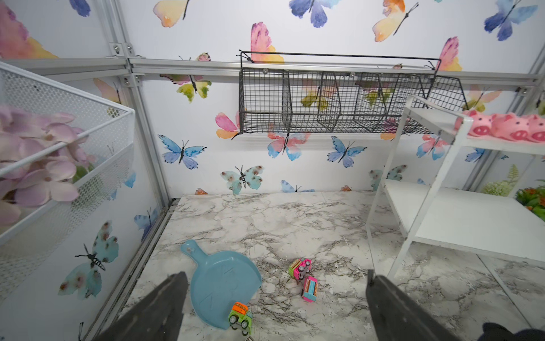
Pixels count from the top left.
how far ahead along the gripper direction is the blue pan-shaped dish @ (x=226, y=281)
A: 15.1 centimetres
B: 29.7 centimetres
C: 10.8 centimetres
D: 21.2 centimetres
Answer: D: 21.2 centimetres
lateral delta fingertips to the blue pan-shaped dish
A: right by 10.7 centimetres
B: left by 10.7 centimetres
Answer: B: left by 10.7 centimetres
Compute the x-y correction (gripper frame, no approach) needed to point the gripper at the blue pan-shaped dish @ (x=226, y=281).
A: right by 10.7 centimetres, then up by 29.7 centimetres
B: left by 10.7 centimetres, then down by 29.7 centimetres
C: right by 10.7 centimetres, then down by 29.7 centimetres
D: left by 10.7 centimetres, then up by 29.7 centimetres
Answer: B: left by 10.7 centimetres, then down by 29.7 centimetres
